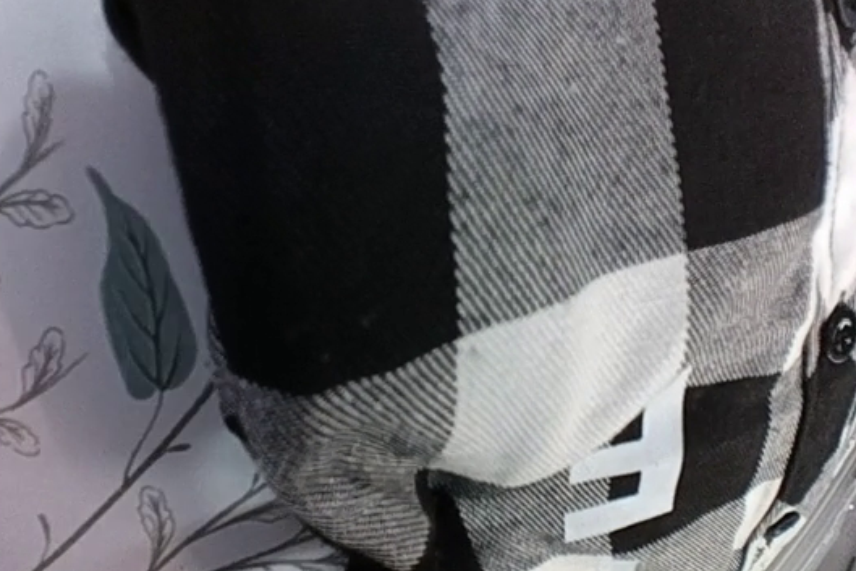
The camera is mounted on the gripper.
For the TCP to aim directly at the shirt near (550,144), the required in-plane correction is 15 mm to the right and 71 mm up.
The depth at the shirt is 60 mm.
